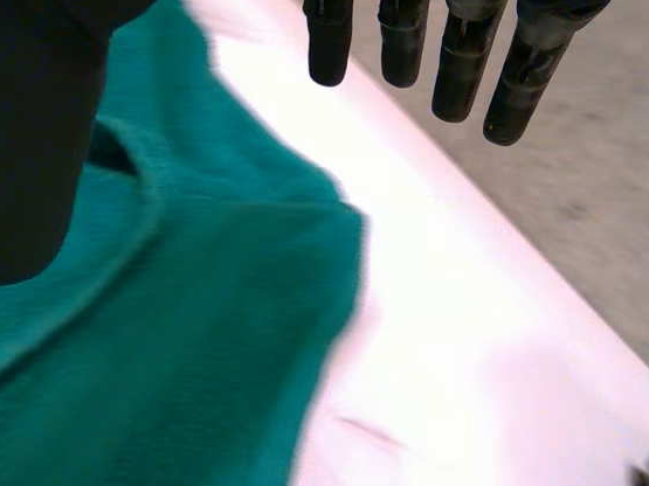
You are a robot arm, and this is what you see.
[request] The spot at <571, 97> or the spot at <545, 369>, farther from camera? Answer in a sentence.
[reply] Between the spot at <571, 97> and the spot at <545, 369>, the object deeper in the scene is the spot at <571, 97>.
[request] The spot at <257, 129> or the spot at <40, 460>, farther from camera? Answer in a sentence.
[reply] Between the spot at <257, 129> and the spot at <40, 460>, the object deeper in the scene is the spot at <257, 129>.
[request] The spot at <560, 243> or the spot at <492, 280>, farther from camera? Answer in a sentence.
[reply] Between the spot at <560, 243> and the spot at <492, 280>, the object deeper in the scene is the spot at <560, 243>.
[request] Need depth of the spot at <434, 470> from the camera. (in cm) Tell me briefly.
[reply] The spot at <434, 470> sits 25.1 cm from the camera.
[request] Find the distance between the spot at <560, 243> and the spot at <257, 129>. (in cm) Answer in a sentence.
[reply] Between the spot at <560, 243> and the spot at <257, 129>, the distance is 49.2 cm.
